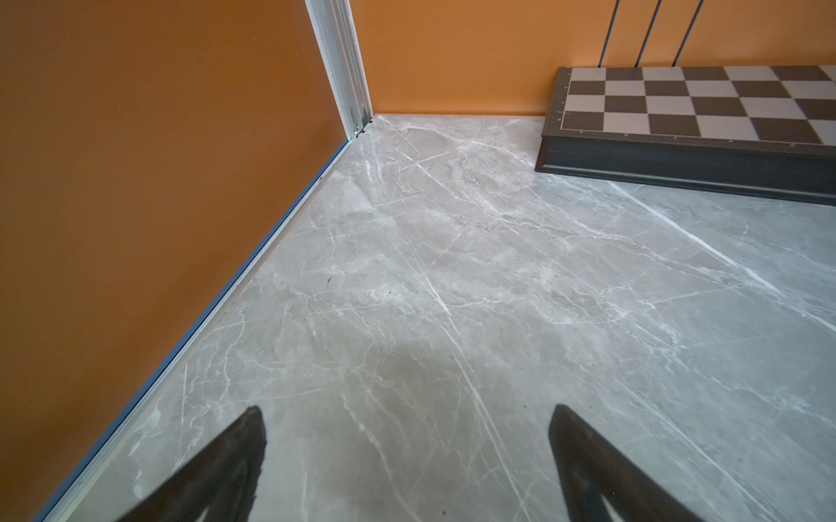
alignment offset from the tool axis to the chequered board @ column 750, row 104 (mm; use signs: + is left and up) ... (-309, +84)
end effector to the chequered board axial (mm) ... 224
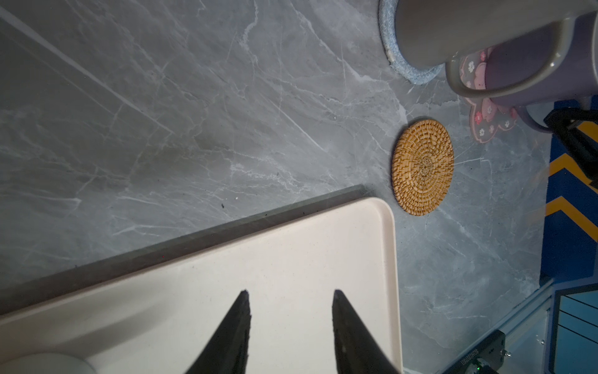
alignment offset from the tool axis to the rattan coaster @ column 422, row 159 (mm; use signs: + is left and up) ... (-158, +1)
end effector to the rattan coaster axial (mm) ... 171
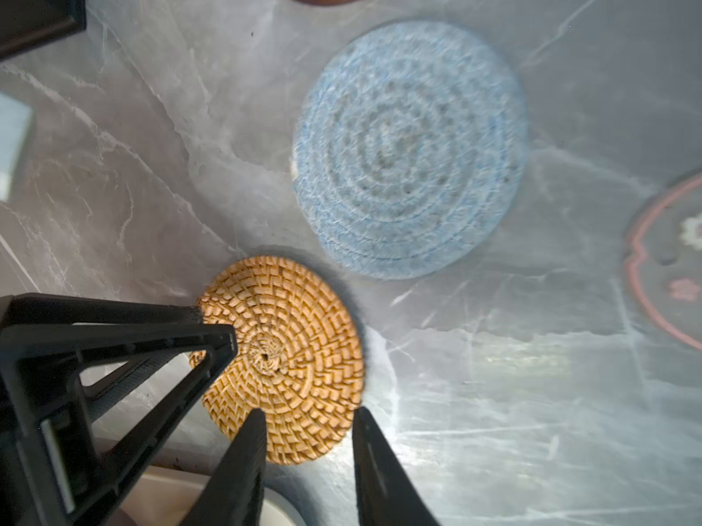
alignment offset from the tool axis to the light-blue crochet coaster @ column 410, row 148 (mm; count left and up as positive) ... (-50, +67)
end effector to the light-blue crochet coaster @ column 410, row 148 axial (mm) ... 83
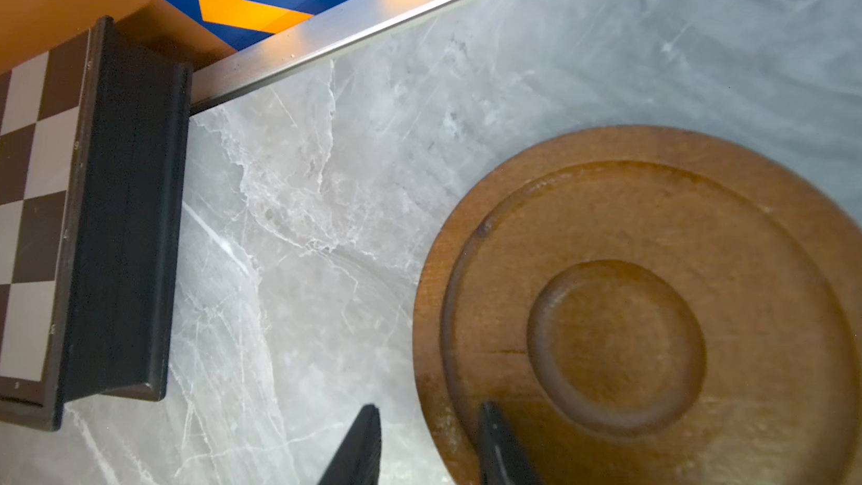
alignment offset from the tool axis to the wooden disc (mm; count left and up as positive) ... (-64, +27)
